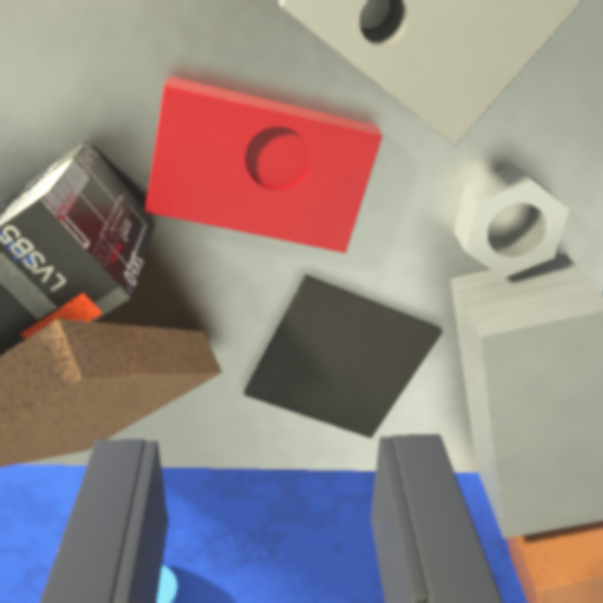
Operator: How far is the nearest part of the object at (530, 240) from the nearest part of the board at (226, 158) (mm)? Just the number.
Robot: 44
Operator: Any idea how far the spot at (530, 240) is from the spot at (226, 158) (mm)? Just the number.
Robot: 134
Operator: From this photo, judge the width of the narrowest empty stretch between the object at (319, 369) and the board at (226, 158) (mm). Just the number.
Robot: 21
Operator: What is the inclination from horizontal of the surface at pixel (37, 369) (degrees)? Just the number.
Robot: 41
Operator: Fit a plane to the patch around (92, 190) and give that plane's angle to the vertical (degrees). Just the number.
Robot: 0
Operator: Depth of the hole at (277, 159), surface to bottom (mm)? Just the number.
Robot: 4
